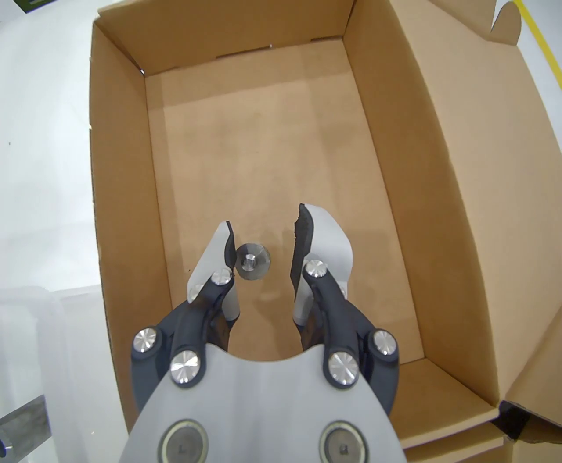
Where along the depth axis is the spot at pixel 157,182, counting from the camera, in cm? 19.0 cm
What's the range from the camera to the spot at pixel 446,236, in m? 0.131 m
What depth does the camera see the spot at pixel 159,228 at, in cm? 18.3 cm
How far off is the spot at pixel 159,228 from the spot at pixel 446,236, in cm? 21.8 cm
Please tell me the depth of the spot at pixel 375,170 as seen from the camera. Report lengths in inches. 7.3 in
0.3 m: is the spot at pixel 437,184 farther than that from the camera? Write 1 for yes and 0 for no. 0
